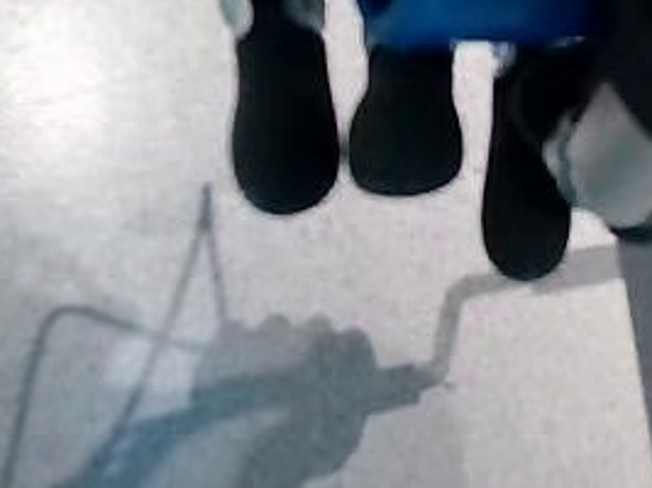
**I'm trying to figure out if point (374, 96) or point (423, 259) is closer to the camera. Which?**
point (374, 96)

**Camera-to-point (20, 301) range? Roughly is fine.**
37 cm

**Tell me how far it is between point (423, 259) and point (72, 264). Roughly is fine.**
16 cm

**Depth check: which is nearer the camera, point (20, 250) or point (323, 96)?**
point (323, 96)

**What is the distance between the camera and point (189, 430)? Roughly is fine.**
38 cm

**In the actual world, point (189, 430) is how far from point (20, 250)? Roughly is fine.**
11 cm

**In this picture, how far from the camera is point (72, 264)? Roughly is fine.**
38 cm

